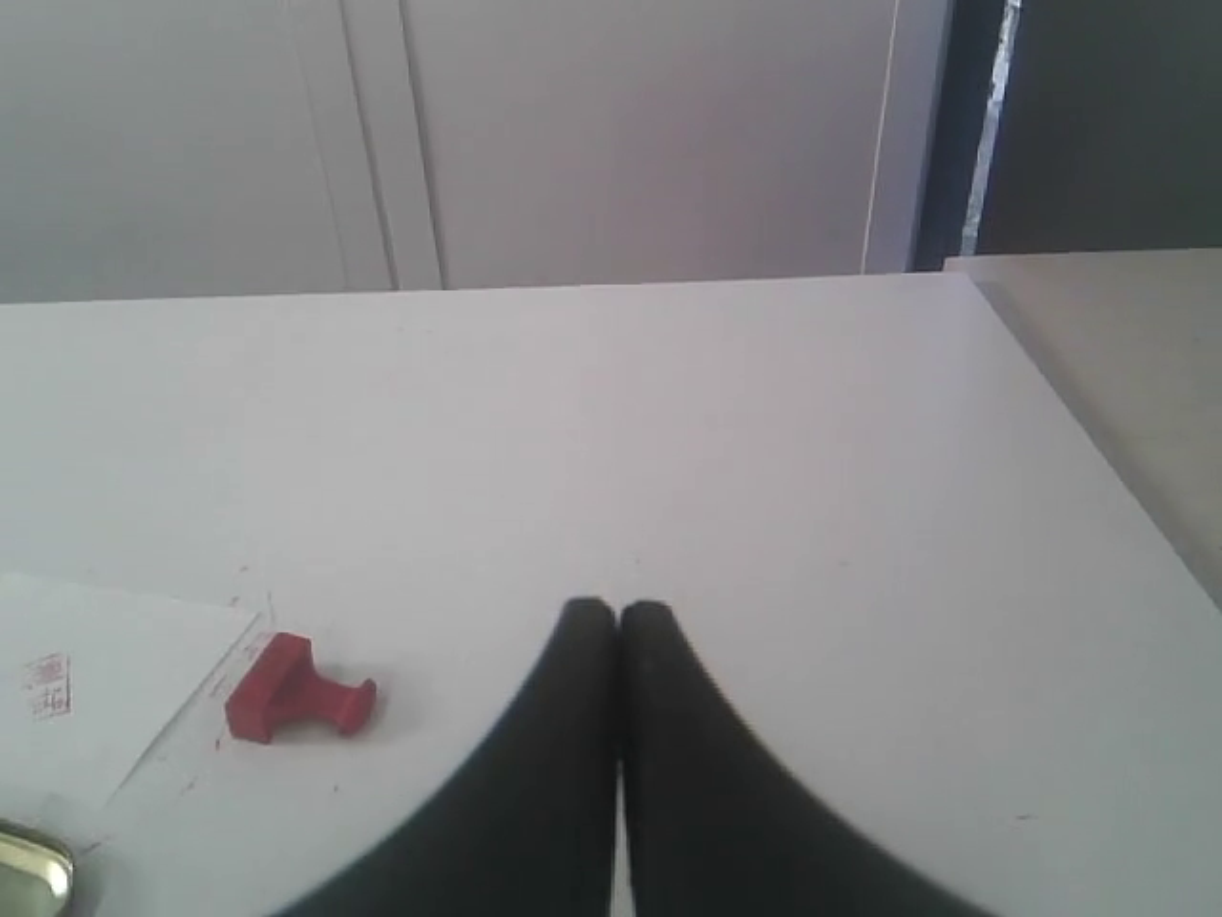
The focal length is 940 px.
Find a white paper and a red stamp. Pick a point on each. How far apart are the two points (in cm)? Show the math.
White paper: at (96, 669), depth ≈ 40.9 cm
Red stamp: at (296, 694), depth ≈ 38.4 cm
Difference in the image plane ≈ 9.4 cm
Depth difference = 40.9 - 38.4 = 2.5 cm
Total distance = sqrt(difference in the image plane^2 + depth difference^2) = sqrt(9.4^2 + 2.5^2) = 9.7 cm
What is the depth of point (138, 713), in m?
0.387
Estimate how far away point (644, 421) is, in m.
0.552
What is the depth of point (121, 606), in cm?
44.0
